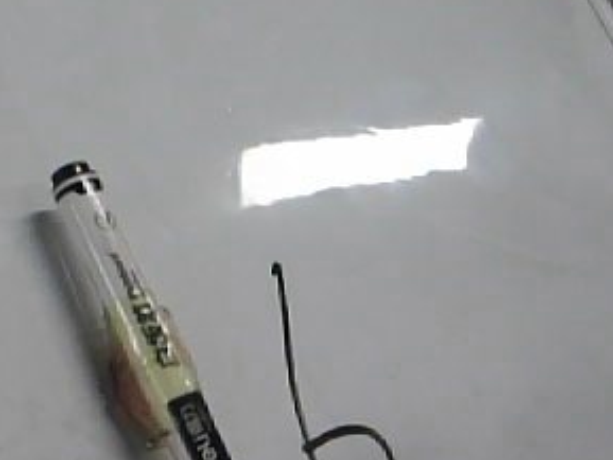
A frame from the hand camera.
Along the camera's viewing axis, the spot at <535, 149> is 52.5 centimeters out.
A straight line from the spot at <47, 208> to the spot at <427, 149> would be 20.0 centimeters long.
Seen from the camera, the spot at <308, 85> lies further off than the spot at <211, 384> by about 10.1 centimeters.
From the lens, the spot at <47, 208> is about 32.1 centimeters away.
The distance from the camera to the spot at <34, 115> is 33.3 centimeters.
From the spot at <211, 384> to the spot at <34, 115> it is 10.4 centimeters.
